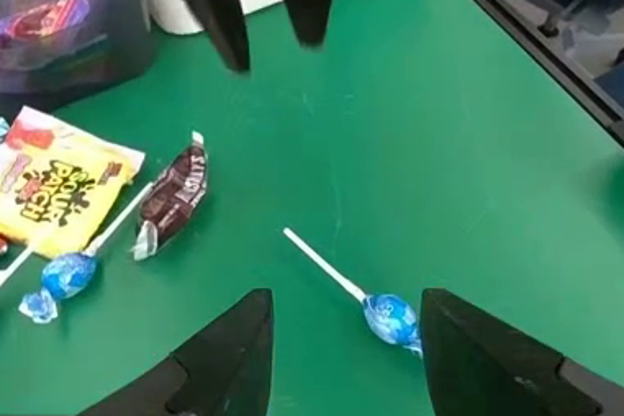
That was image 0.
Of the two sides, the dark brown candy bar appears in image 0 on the left.
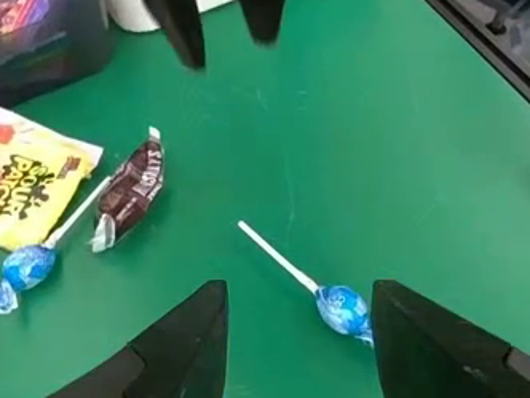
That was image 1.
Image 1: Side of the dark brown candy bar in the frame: left.
